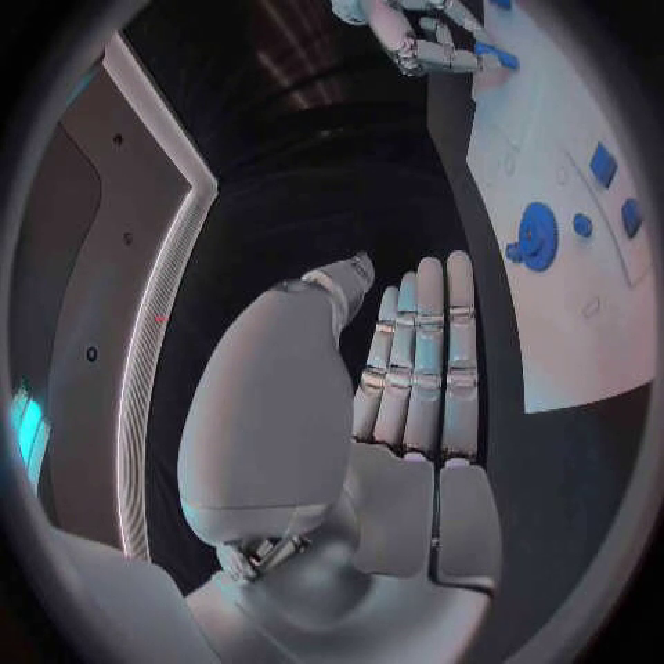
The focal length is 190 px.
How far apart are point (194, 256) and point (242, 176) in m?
0.620

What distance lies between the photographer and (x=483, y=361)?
0.929 ft

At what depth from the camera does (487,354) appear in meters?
0.271

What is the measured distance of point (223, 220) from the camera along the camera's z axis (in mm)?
1072

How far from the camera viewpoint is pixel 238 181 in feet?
3.828

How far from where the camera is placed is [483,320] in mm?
289

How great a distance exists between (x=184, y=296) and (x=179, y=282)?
162 mm

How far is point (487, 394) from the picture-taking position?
259mm

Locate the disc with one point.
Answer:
[537,235]

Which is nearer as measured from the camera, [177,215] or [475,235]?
[475,235]

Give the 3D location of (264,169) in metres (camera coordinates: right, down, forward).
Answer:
(-0.466, -0.885, 1.030)

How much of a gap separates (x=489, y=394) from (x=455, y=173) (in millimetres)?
420

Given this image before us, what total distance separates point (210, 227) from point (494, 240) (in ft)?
5.158

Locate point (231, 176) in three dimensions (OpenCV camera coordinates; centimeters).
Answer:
(-88.0, -108.1, 125.4)

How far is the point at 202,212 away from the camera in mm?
1206

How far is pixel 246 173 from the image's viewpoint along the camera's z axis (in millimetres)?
1144
